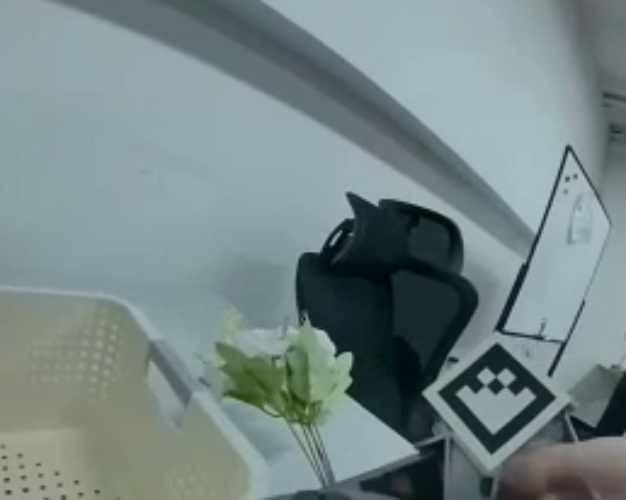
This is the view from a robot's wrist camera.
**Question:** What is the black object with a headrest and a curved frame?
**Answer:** an office chair

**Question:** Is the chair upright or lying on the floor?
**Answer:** upright

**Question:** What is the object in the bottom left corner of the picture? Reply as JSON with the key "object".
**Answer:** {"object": "plastic basket"}

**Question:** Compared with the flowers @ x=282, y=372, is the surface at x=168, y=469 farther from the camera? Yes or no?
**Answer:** no

